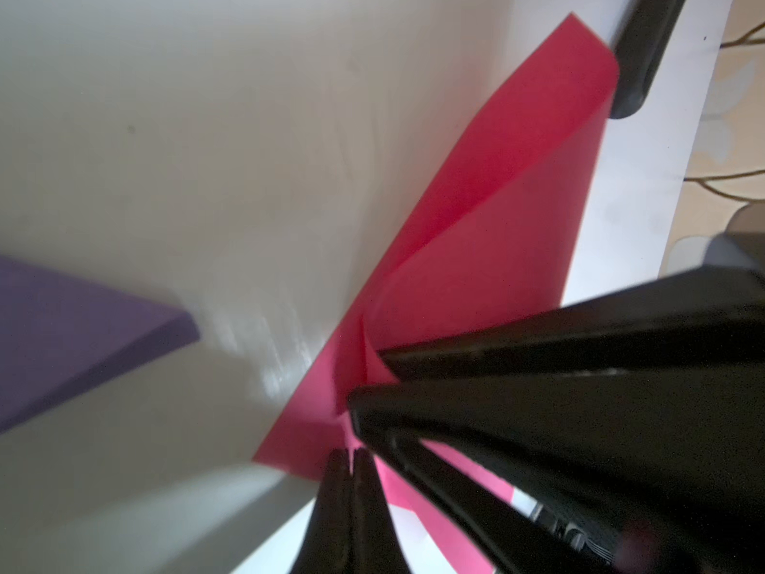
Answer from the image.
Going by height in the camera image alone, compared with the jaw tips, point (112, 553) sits lower.
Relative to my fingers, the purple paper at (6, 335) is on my left.
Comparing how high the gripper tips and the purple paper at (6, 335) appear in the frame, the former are lower.
